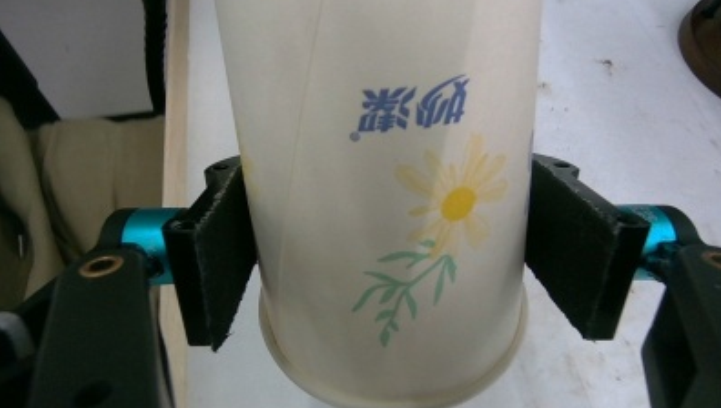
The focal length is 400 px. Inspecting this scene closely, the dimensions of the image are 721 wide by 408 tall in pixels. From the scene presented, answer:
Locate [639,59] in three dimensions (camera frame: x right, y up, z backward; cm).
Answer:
(17.9, 9.3, -25.4)

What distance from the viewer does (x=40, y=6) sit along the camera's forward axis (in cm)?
114.9

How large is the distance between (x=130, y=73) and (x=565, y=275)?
4.086ft

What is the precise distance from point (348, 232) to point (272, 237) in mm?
19

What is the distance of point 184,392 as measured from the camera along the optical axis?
0.160 m

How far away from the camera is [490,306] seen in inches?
3.42

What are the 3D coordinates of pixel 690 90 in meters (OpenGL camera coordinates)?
(0.204, 0.070, -0.245)

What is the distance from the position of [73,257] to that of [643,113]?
1.280 ft

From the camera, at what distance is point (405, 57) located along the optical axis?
0.203ft

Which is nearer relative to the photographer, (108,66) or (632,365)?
(632,365)

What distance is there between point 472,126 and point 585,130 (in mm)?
194

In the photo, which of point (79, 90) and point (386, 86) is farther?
point (79, 90)

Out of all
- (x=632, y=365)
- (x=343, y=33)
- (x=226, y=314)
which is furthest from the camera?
(x=632, y=365)

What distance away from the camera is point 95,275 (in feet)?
0.211

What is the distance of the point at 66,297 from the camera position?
5.9 cm

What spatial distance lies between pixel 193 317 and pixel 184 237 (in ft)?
0.056

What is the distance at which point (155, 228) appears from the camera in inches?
3.11

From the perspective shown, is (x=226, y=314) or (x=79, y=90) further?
(x=79, y=90)

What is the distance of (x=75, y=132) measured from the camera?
32.5 centimetres

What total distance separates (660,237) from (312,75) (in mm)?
68

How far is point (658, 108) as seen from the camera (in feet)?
0.777

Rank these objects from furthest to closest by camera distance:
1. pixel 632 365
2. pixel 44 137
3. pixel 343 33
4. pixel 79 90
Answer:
pixel 79 90 > pixel 44 137 > pixel 632 365 > pixel 343 33

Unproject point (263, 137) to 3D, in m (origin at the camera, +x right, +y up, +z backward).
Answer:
(-0.018, 0.012, -0.073)
